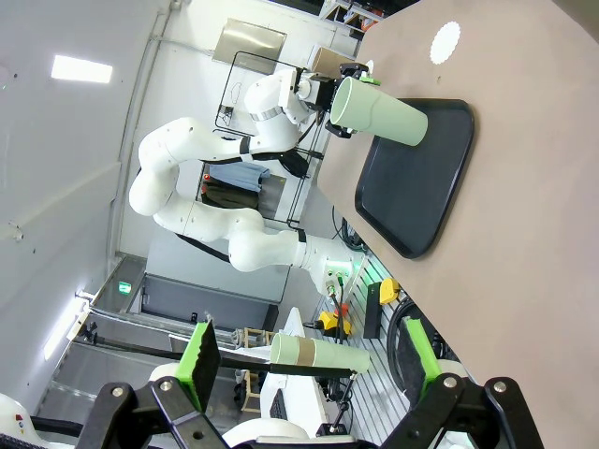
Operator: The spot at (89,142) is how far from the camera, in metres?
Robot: 2.982 metres.
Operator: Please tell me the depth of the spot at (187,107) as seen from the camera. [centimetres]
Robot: 390.0 centimetres.
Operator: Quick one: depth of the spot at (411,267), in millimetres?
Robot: 524 millimetres.
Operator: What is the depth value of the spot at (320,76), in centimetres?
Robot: 65.7 centimetres.
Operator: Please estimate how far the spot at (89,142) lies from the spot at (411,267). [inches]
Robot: 141.5 inches.
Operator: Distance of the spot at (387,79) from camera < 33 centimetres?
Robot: Nope.
